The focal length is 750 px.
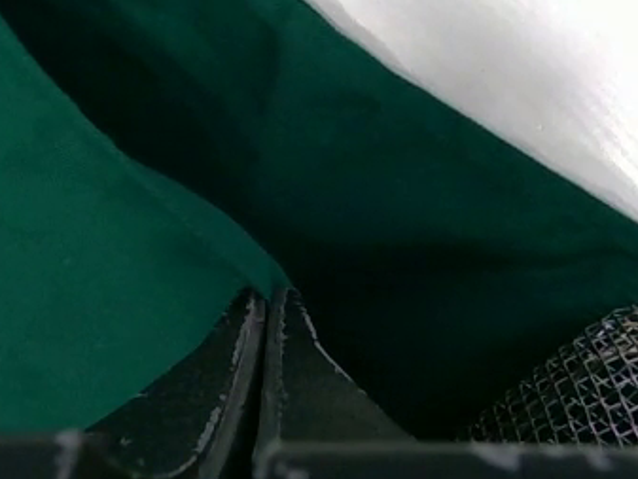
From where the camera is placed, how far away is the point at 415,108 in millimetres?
189

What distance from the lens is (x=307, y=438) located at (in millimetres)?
77

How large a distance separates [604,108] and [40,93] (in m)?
0.144

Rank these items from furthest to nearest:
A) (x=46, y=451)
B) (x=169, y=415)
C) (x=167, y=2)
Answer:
1. (x=167, y=2)
2. (x=169, y=415)
3. (x=46, y=451)

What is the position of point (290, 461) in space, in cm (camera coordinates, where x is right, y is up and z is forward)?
(-0.1, -1.0, 3.3)

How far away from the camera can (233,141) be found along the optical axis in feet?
0.631

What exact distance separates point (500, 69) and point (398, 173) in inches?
1.44

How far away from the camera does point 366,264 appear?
205mm

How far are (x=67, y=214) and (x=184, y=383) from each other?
123 mm

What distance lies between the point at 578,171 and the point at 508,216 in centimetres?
2.2

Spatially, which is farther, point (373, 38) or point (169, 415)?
point (373, 38)

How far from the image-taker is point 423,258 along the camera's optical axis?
0.205 metres

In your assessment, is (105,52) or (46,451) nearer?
(46,451)

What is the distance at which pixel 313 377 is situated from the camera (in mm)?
97

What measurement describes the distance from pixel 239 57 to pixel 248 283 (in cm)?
6.0

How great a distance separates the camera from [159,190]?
0.644 feet

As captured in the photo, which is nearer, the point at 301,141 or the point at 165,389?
the point at 165,389

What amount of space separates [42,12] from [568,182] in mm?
141

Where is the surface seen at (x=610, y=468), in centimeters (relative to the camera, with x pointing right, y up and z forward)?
(1.3, -1.0, 3.3)

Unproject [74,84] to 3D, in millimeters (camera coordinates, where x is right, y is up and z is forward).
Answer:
(-63, 40, 188)

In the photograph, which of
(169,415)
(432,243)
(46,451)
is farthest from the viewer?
(432,243)

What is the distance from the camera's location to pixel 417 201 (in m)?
0.198

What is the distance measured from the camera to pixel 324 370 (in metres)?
0.099
